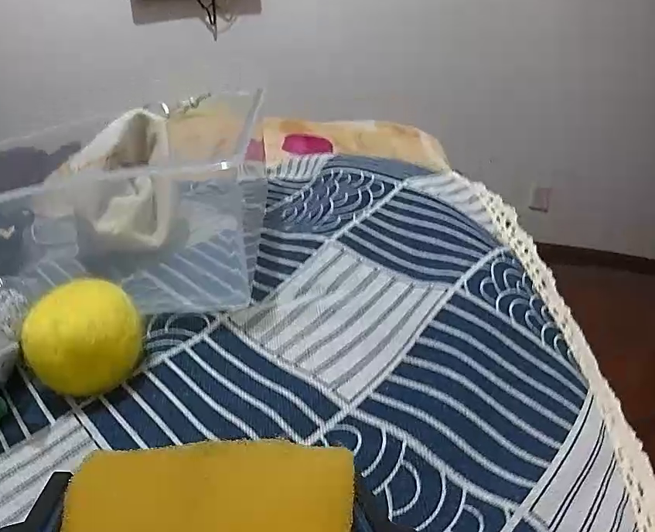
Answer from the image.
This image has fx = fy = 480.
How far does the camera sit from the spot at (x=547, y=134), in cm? Roughly 163 cm from the viewpoint.
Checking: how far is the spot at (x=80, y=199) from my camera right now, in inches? Its depth is about 7 in.
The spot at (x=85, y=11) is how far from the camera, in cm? It's roughly 132 cm from the lens.
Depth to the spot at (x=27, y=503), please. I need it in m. About 0.12 m.
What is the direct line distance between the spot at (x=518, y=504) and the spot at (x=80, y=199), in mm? It comes to 193 mm.
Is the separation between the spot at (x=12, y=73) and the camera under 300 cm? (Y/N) Y
